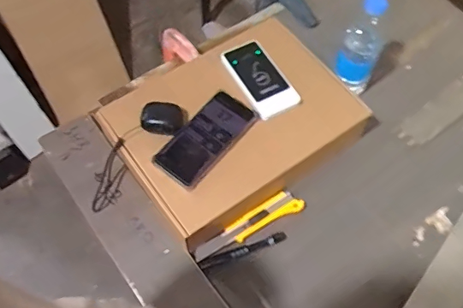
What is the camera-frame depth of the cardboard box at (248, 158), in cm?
78.8
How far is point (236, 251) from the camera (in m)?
0.725
